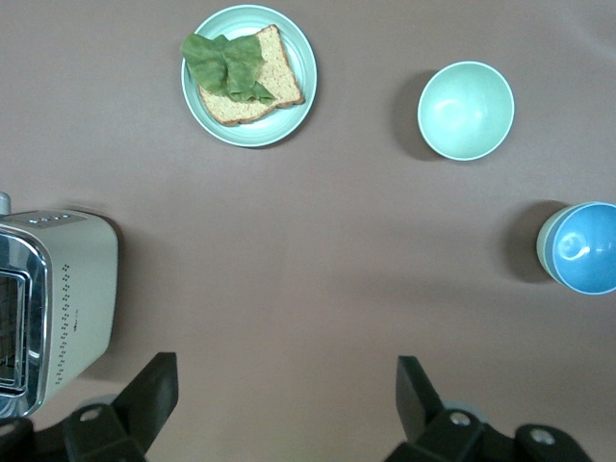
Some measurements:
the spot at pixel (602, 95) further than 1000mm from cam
No.

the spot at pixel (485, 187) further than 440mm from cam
Yes.

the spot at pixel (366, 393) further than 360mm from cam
Yes.

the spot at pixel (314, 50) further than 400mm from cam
Yes.

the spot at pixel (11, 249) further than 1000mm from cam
No.

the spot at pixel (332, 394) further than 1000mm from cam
No.

